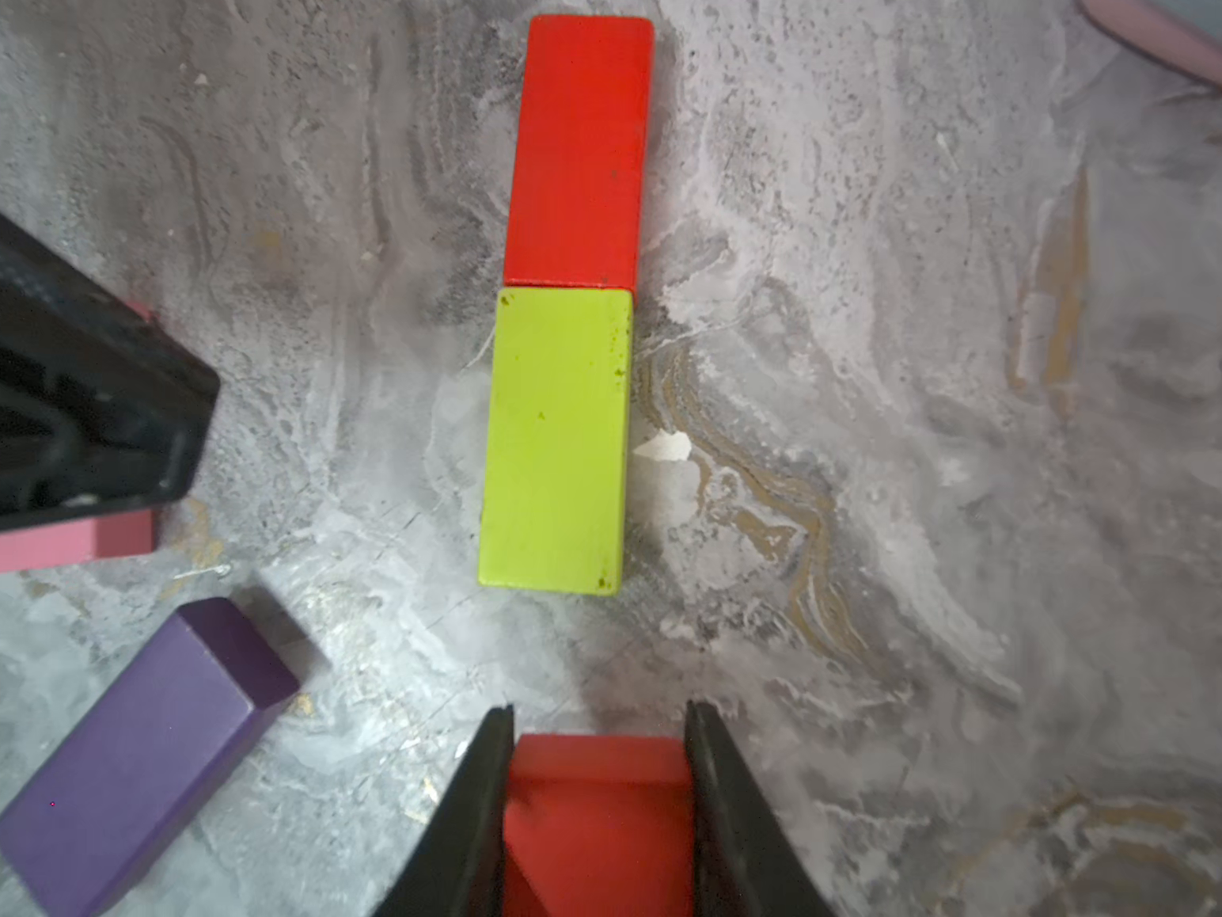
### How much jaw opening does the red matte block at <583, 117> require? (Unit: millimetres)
29 millimetres

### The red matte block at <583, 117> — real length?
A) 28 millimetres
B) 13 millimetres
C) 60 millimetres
C) 60 millimetres

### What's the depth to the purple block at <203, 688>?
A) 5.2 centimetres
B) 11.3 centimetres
B) 11.3 centimetres

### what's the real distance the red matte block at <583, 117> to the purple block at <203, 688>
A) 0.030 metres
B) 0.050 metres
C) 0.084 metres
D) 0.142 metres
D) 0.142 metres

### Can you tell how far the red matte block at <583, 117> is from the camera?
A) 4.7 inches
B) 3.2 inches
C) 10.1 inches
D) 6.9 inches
A) 4.7 inches

